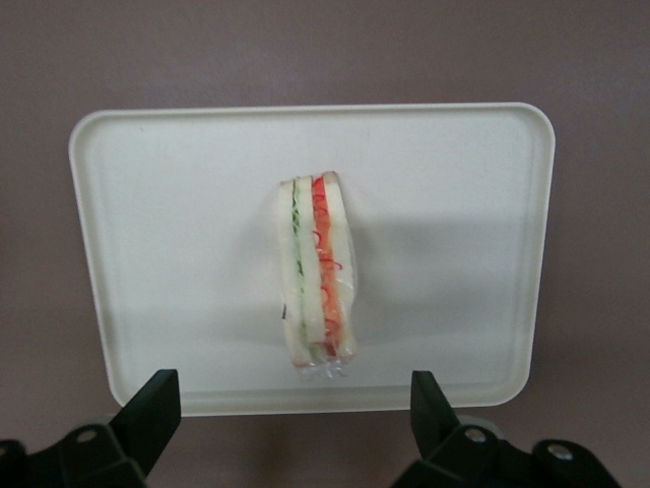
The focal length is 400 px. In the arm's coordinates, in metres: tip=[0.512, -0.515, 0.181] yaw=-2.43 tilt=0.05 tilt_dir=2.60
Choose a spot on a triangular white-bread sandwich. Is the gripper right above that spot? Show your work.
Triangular white-bread sandwich: pixel (317, 253)
Going straight down, the gripper lands at: (305, 299)
Gap right in the picture ≈ 0.009 m
Gap up in the picture ≈ 0.024 m
Picture right, in the arm's axes = (cos(yaw), sin(yaw)) = (cos(-2.43), sin(-2.43)) = (-0.757, -0.653)
Picture up, in the arm's axes = (-sin(yaw), cos(yaw)) = (0.653, -0.757)
Move = gap right × picture right + gap up × picture up = 0.009 × (-0.757, -0.653) + 0.024 × (0.653, -0.757) = (0.009, -0.024) m
Goal = tip + move = (0.512, -0.515) + (0.009, -0.024) = (0.521, -0.539) m
Length of the move = √(0.009² + (-0.024)²) = 0.026 m
Lined up (within 0.02 m)? 0.026 ≥ 0.02, so no
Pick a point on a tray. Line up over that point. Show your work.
Tray: pixel (445, 183)
Going straight down, the gripper lands at: (305, 299)
Gap right in the picture ≈ 0.113 m
Gap up in the picture ≈ 0.069 m
Picture right, in the arm's axes = (cos(yaw), sin(yaw)) = (cos(-2.43), sin(-2.43)) = (-0.757, -0.653)
Picture up, in the arm's axes = (-sin(yaw), cos(yaw)) = (0.653, -0.757)
Move = gap right × picture right + gap up × picture up = 0.113 × (-0.757, -0.653) + 0.069 × (0.653, -0.757) = (-0.040, -0.126) m
Goal = tip + move = (0.512, -0.515) + (-0.040, -0.126) = (0.472, -0.641) m
Length of the move = √((-0.040)² + (-0.126)²) = 0.132 m
Lined up already (within 0.02 m)? 0.132 ≥ 0.02, so no
